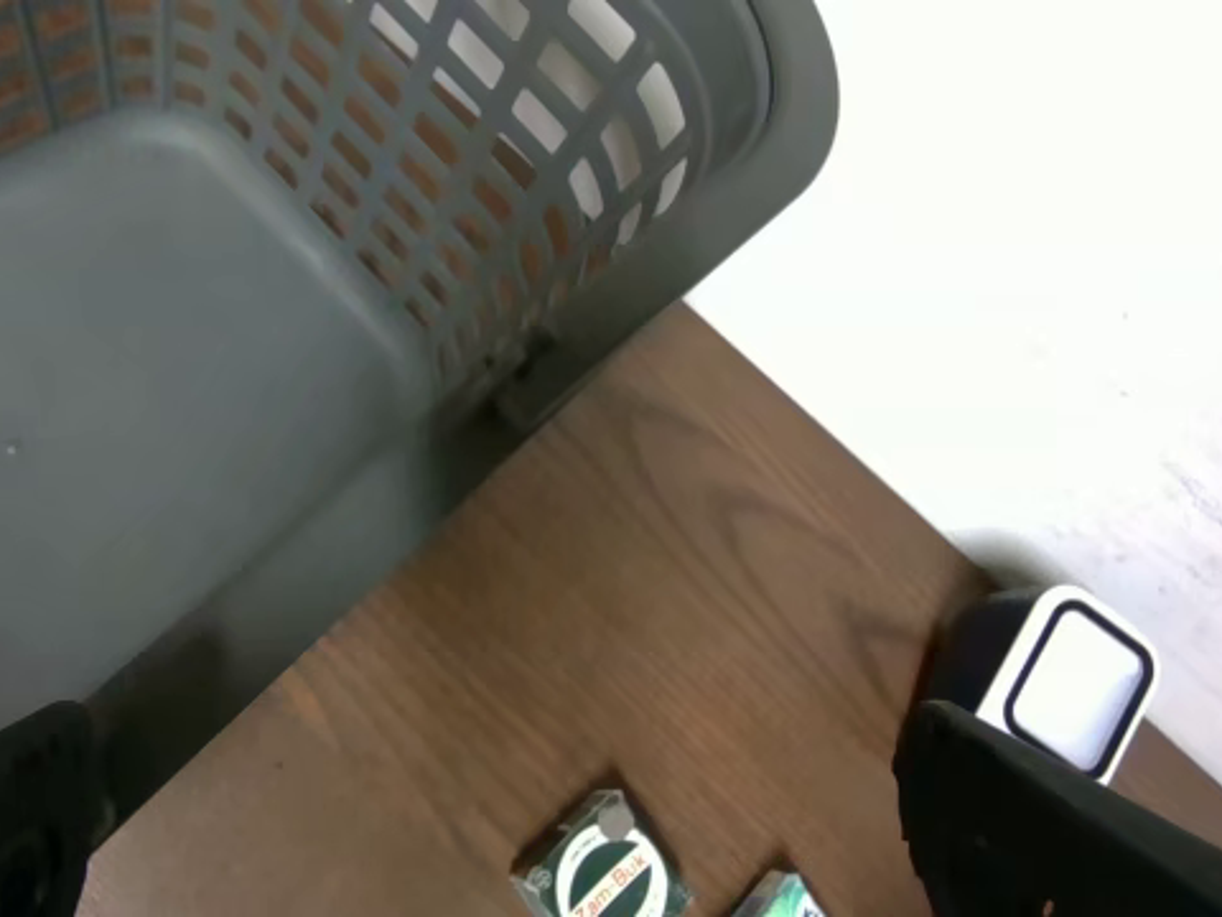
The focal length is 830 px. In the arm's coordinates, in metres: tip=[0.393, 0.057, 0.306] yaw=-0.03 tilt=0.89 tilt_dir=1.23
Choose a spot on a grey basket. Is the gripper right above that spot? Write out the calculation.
Grey basket: at (156, 271)
Where the gripper would land: (238, 778)
Offset right in the image ≈ -0.069 m
Offset up in the image ≈ 0.222 m
Image right, in the arm's axes = (cos(yaw), sin(yaw)) = (cos(-0.03), sin(-0.03)) = (1.000, -0.030)
Image up, in the arm's axes = (-sin(yaw), cos(yaw)) = (0.030, 1.000)
Move = offset right × image right + offset up × image up = -0.069 × (1.000, -0.030) + 0.222 × (0.030, 1.000) = (-0.062, 0.224) m
Target = tip + move = (0.393, 0.057) + (-0.062, 0.224) = (0.331, 0.281) m
Distance to move = √((-0.062)² + 0.224²) = 0.232 m
Lined up (within 0.02 m)? 0.232 ≥ 0.02, so no
